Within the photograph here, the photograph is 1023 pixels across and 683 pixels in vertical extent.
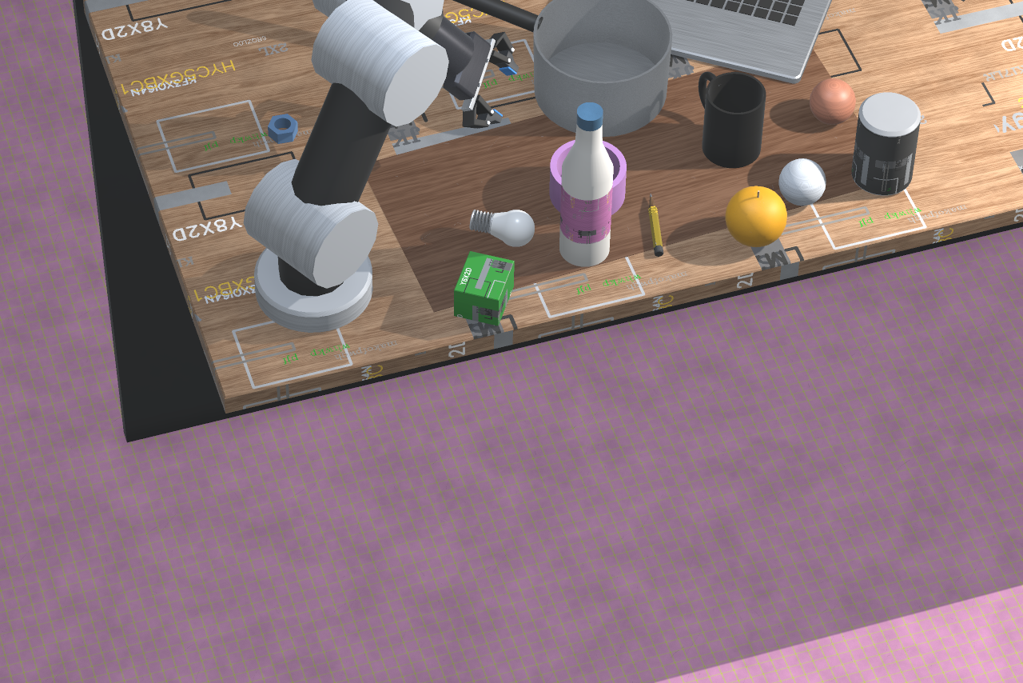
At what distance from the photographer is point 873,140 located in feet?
13.286

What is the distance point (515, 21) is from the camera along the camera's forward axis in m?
4.180

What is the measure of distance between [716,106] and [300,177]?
537 millimetres

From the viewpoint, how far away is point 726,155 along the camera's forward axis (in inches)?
162.62

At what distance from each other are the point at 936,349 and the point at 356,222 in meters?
1.511

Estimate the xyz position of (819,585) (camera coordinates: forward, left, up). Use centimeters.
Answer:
(485.0, -43.9, -34.8)

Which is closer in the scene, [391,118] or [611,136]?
[391,118]

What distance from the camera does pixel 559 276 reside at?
402.8 centimetres

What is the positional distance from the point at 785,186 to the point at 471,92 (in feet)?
1.286

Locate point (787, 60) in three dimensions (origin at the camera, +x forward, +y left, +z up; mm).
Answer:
(4252, -345, 351)

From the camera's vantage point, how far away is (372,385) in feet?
16.681

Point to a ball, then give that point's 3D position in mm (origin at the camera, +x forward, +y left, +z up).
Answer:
[802, 181], at (4064, -348, 190)

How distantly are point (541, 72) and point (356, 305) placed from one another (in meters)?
0.408

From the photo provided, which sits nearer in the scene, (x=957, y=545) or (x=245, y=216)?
(x=245, y=216)

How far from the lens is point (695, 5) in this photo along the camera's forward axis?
4.314m

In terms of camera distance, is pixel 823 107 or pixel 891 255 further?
pixel 891 255

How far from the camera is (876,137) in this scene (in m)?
4.044

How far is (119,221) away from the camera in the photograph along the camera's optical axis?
465.6 cm

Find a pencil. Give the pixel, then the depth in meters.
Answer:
(655,228), 4.066 meters
